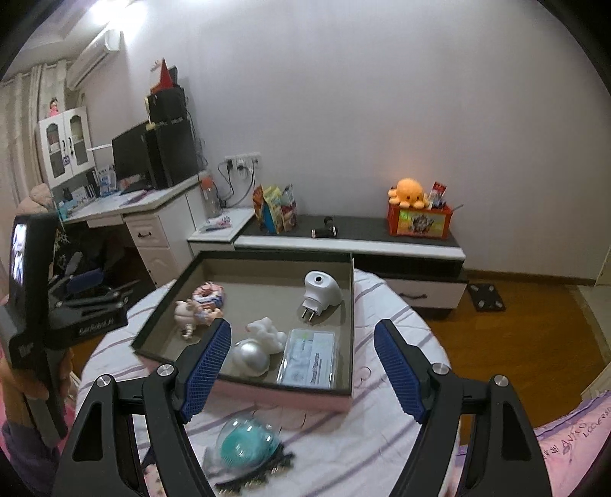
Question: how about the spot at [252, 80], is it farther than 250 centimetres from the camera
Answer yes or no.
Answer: No.

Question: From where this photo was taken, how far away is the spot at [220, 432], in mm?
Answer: Approx. 195 millimetres.

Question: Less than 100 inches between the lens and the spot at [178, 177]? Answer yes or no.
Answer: Yes.

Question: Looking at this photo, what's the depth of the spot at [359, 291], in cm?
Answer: Approx. 37.8 centimetres.

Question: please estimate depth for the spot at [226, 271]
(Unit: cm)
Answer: Approx. 43.1 centimetres.

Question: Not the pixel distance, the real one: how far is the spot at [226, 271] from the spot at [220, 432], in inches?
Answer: Approx. 11.6 inches.

